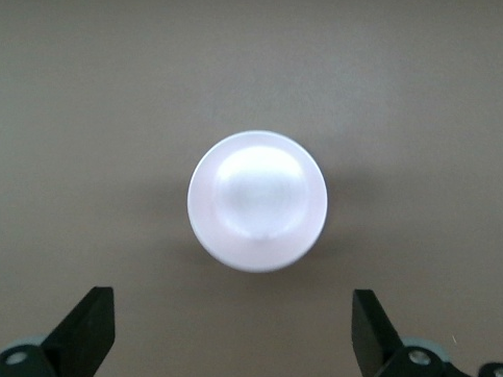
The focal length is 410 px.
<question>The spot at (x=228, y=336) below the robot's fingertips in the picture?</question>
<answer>Yes.</answer>
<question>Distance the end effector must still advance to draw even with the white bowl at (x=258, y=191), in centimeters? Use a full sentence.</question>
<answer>The forward distance from the fingertips along the gripper's pointing direction to the white bowl at (x=258, y=191) is 22.3 cm.</answer>
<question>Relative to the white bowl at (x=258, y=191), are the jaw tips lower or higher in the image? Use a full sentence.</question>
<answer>The jaw tips are lower in the image.</answer>
